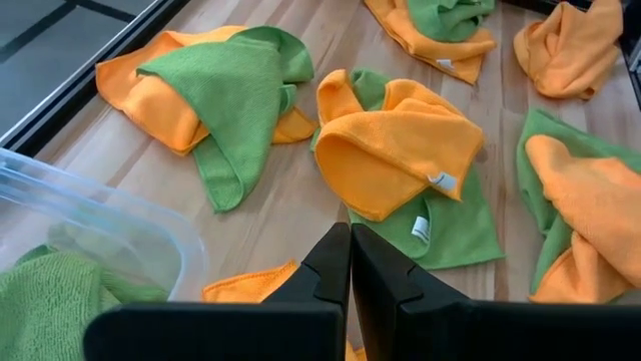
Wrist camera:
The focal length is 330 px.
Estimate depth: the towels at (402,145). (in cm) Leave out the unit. 33.2
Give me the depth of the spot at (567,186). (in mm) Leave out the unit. 333
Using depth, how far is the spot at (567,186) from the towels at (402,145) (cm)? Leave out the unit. 17.7
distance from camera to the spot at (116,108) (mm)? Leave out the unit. 378
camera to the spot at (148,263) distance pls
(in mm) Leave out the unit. 295
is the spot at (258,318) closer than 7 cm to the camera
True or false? True
